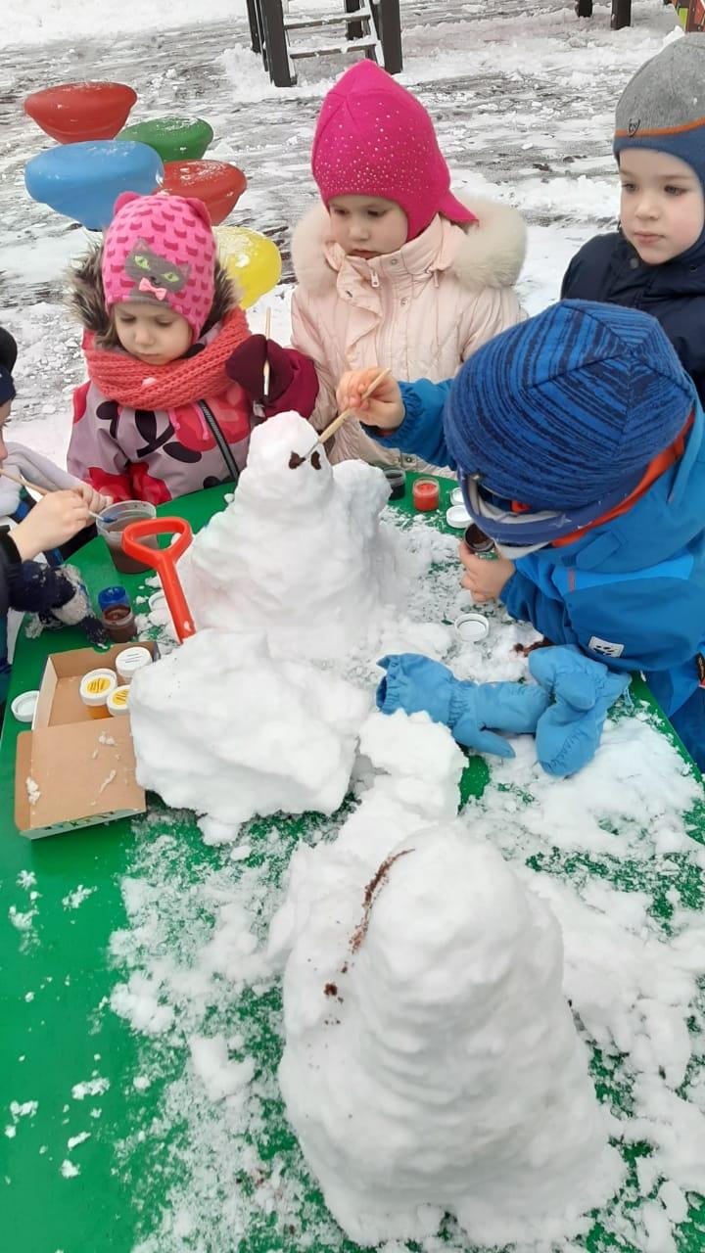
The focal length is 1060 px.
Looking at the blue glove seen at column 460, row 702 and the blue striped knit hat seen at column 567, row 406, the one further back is the blue glove.
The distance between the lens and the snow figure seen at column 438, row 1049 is 0.628 meters.
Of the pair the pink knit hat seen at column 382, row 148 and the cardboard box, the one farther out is the pink knit hat.
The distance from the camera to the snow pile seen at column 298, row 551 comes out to 1.004 meters.
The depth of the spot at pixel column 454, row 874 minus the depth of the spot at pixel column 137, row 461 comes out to -0.785 meters.
